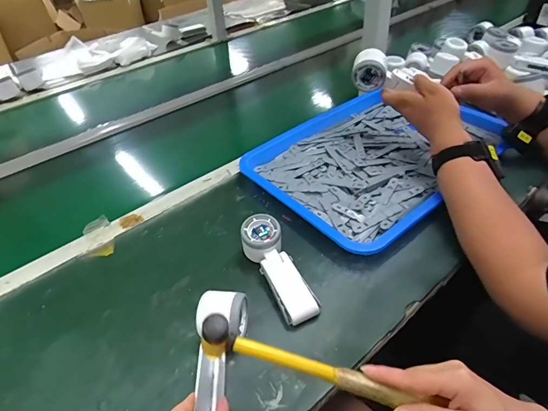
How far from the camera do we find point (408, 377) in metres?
0.326

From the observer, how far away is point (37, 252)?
1.789 meters

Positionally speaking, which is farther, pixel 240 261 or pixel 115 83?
pixel 115 83

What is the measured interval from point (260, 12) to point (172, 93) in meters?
0.685

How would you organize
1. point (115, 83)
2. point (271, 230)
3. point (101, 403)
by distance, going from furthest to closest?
point (115, 83), point (271, 230), point (101, 403)

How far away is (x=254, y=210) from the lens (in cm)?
65.7

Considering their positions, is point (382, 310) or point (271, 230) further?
point (271, 230)

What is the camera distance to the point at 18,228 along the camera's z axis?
1.718 m

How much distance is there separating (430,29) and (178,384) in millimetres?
2029

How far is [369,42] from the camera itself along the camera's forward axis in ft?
2.824

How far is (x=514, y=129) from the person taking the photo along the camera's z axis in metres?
0.677

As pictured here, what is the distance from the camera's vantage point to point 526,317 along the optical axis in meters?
0.464

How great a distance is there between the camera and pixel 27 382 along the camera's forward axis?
0.459 m

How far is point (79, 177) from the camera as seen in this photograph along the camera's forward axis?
5.800 feet

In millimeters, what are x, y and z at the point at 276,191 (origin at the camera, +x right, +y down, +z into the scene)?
(4, -24, 643)

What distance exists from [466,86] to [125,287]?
0.646 m

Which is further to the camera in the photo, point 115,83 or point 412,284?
point 115,83

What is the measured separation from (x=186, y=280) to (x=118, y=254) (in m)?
0.130

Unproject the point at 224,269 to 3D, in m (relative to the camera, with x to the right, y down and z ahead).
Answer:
(-0.074, 0.096, 0.565)

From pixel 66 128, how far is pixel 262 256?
1.293m

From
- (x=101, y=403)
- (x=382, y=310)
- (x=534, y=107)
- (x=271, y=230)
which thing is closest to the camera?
(x=101, y=403)

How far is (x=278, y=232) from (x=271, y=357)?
229mm

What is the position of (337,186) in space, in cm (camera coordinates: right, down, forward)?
(11.1, -3.3, 65.4)
